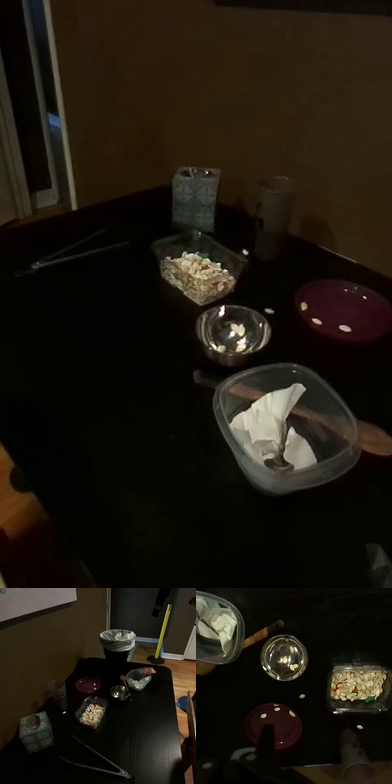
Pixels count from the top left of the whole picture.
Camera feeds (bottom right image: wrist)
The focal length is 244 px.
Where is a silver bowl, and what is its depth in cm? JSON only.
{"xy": [275, 662], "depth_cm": 64.4}
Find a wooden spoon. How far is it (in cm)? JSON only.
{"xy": [256, 638], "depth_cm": 64.4}
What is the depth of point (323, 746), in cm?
87.1
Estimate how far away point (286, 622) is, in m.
0.63
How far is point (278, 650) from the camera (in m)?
0.64
